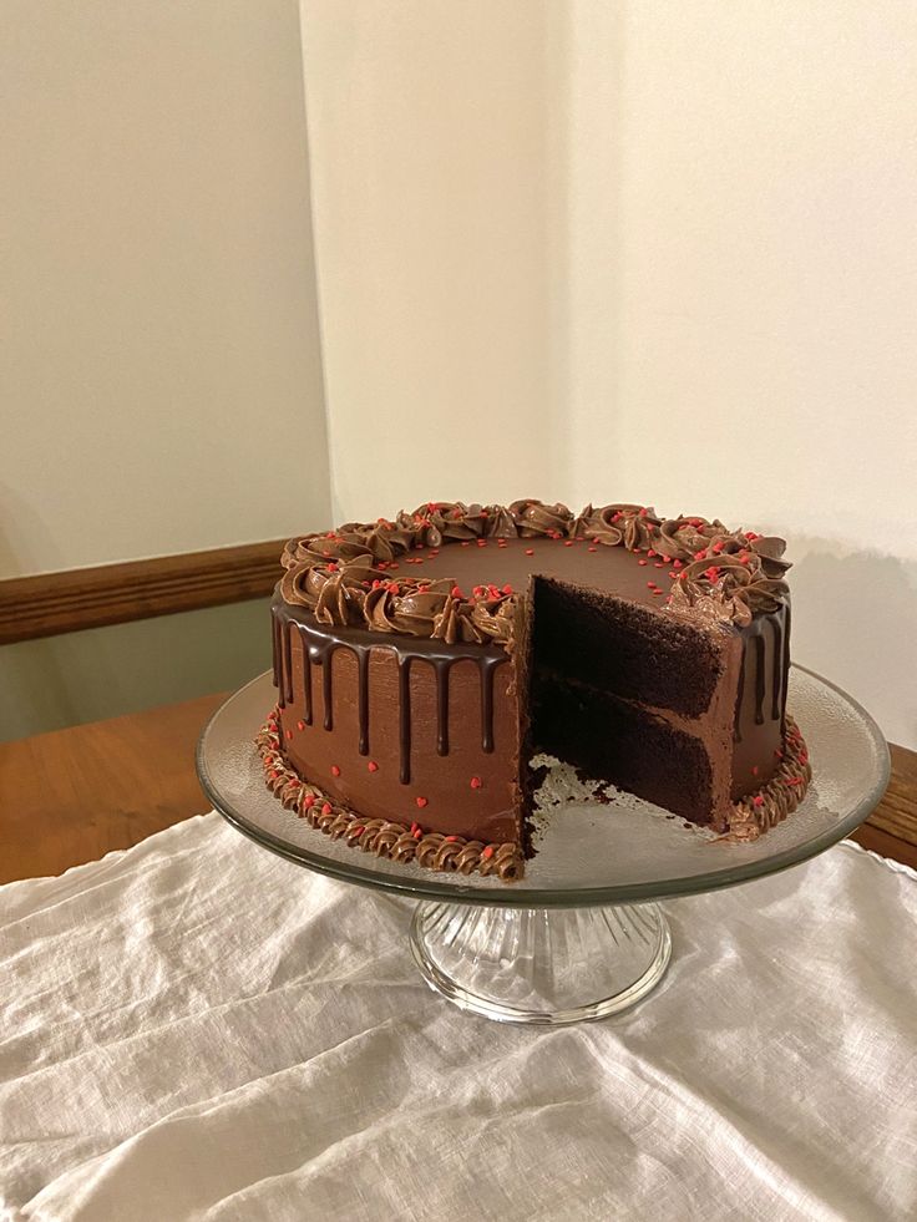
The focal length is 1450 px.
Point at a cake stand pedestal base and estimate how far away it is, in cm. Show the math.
Position in the image: (541, 959)
Edges: (414, 957), (668, 962)
Size in the image = √((668 - 414)² + (962 - 957)²) = 254 px
True size ≈ 11.4 cm
Depth = focal length · true size / size in the image = 1450 · 11.4 / 254 = 65.1 cm
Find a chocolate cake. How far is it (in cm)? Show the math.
Position in the image: (527, 675)
Edges: (277, 686), (789, 660)
Size in the image = √((789 - 277)² + (686 - 660)²) = 513 px
True size ≈ 22.8 cm
Depth = focal length · true size / size in the image = 1450 · 22.8 / 513 = 64.4 cm
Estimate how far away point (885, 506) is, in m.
0.688
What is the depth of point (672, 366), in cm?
78.0
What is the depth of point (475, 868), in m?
0.594
